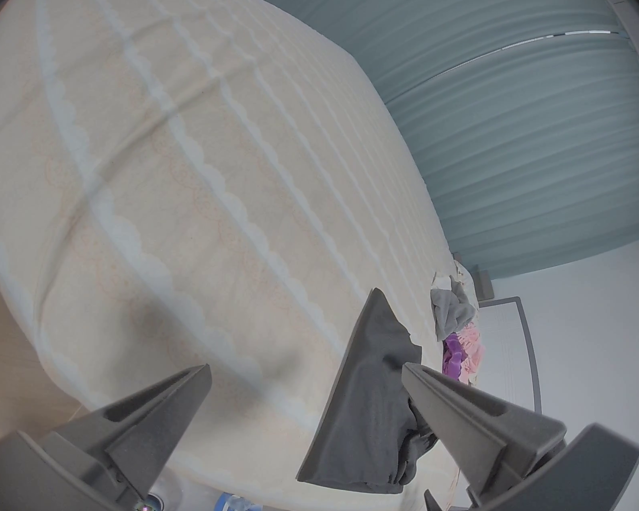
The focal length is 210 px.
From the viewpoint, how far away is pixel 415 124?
4.116 ft

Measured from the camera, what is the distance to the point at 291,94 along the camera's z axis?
0.263m

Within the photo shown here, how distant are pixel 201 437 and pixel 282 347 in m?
0.086

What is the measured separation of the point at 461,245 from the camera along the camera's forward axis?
160.5cm

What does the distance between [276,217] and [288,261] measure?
0.135 feet

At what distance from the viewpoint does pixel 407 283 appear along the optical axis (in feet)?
1.338

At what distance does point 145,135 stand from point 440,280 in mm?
714

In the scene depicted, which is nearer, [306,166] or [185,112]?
[185,112]

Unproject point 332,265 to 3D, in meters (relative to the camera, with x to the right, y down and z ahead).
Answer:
(0.014, 0.011, 0.226)

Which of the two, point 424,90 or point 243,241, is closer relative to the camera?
point 243,241

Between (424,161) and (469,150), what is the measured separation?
33.7 cm

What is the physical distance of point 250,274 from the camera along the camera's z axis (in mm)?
147

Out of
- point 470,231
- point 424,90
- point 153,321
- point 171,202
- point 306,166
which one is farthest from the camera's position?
point 470,231

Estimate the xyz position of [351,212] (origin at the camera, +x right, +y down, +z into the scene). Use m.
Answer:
(0.045, -0.060, 0.291)

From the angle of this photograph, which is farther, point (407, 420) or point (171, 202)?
point (407, 420)

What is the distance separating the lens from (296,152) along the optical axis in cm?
23.2

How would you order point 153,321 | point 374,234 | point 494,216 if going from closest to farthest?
point 153,321 → point 374,234 → point 494,216

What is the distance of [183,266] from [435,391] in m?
0.142

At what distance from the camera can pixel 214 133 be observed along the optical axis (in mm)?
151

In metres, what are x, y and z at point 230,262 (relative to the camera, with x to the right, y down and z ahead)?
(-0.061, 0.005, 0.137)

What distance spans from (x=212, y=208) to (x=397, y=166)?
0.658 meters

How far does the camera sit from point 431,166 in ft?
4.514

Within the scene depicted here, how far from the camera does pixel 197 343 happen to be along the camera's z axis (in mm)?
104
